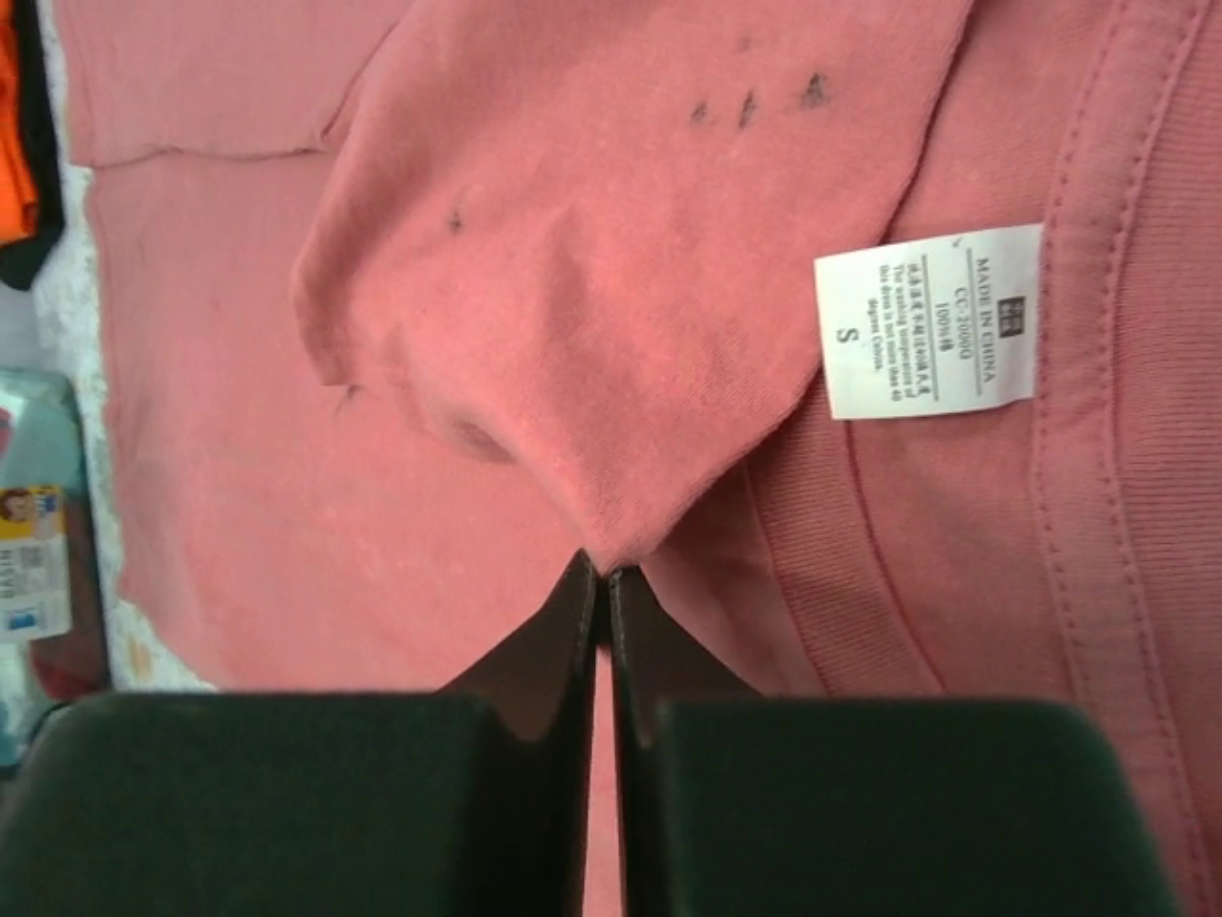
the white label located at x=930, y=319 physical width = 3.1 centimeters
depth of the cloth located at x=554, y=266 = 17.0 centimeters
